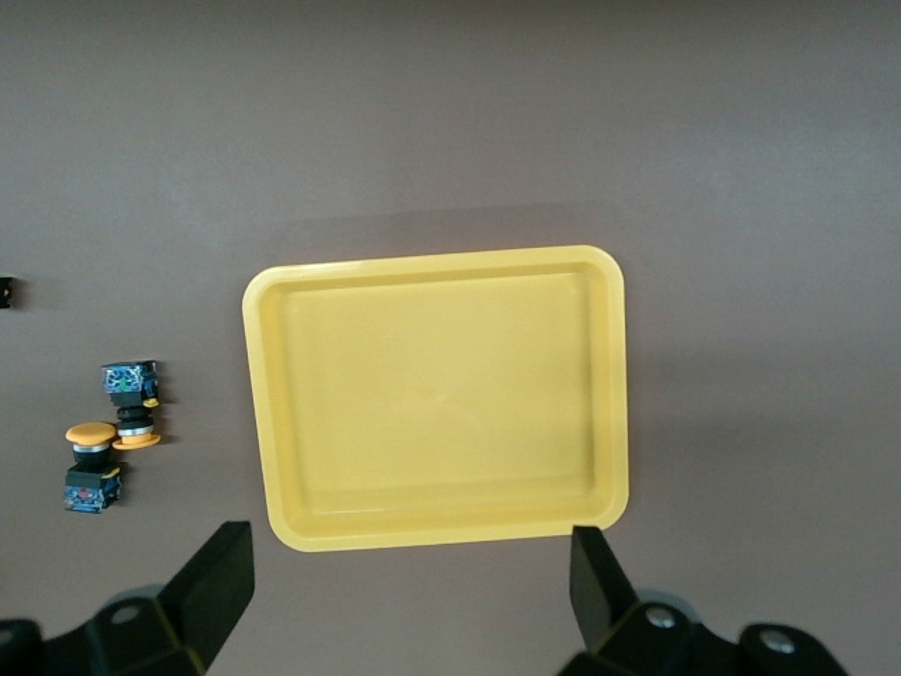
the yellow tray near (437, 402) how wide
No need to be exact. 33 centimeters
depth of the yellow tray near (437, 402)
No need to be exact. 51 centimeters
